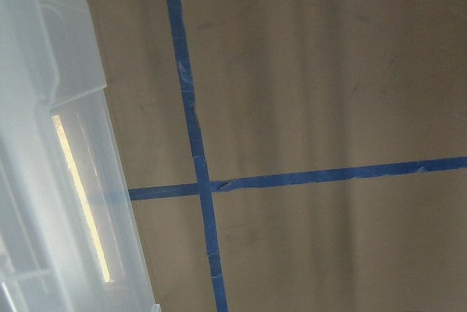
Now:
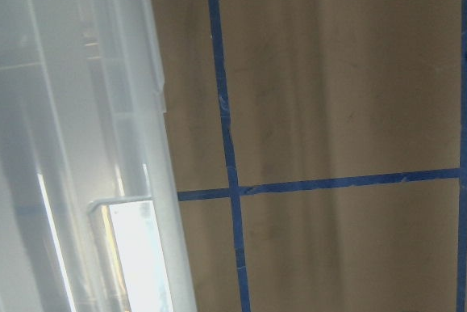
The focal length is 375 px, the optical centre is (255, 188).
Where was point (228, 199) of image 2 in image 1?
[197, 197]
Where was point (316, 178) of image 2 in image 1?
[309, 169]
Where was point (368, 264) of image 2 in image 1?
[370, 270]
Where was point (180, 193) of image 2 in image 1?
[133, 191]
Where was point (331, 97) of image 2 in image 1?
[330, 63]
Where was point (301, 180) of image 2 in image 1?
[289, 172]
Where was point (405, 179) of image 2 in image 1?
[422, 169]
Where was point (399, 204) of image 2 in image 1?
[413, 200]
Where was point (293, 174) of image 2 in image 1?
[279, 165]
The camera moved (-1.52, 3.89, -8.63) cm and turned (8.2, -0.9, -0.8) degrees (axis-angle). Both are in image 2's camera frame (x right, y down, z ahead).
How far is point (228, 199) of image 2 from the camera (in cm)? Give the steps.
In image 1: (197, 197)
Lens distortion: small
Without the rotation = (197, 197) rotated by (-8.2, 0.9, 0.8) degrees = (202, 250)
Disparity in y = 250 - 199 = 51 px
Pixels from centre = 250 - 188 = 62 px
Depth = (focal length * move down - pixels from centre * move ahead) / disparity = (375 * 3.89 - 62 * (-8.63)) / 51 = (1458.75 - (-535.06)) / 51 = 1993.81 / 51 = 39.1 cm
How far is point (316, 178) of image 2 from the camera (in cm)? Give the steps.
In image 1: (309, 169)
Lens distortion: small
Without the rotation = (309, 169) rotated by (-8.2, 0.9, 0.8) degrees = (315, 224)
Disparity in y = 224 - 178 = 46 px
Pixels from centre = 224 - 188 = 36 px
Depth = (focal length * move down - pixels from centre * move ahead) / disparity = (375 * 3.89 - 36 * (-8.63)) / 46 = (1458.75 - (-310.68)) / 46 = 1769.43 / 46 = 38.5 cm
